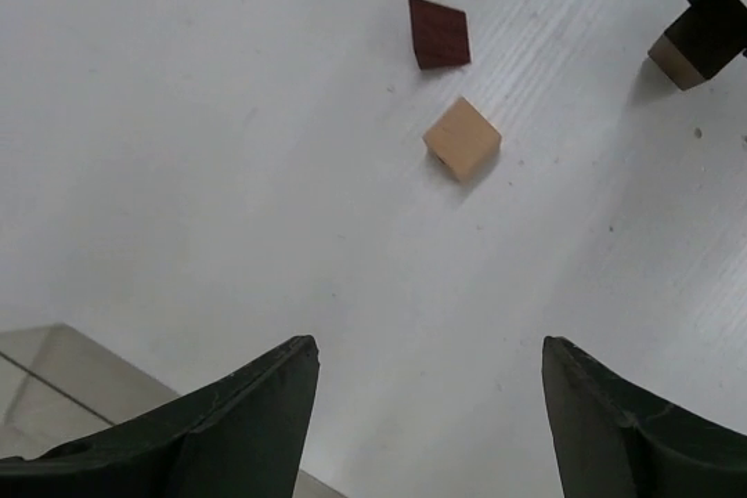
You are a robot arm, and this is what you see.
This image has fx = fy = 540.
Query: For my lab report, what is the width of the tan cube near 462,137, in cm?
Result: 3.2 cm or so.
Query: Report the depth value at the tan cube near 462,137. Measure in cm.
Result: The tan cube near 462,137 sits about 27.7 cm away.
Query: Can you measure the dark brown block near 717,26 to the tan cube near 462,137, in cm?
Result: 12.3 cm or so.
